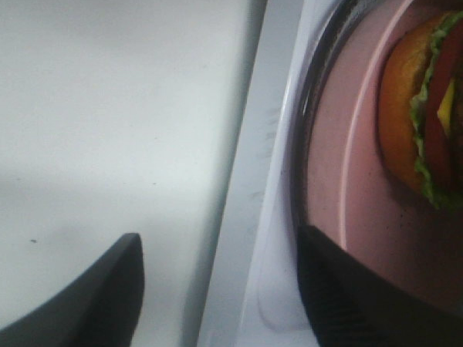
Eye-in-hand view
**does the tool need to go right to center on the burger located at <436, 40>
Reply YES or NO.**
YES

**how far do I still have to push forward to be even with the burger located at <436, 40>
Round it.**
12 centimeters or so.

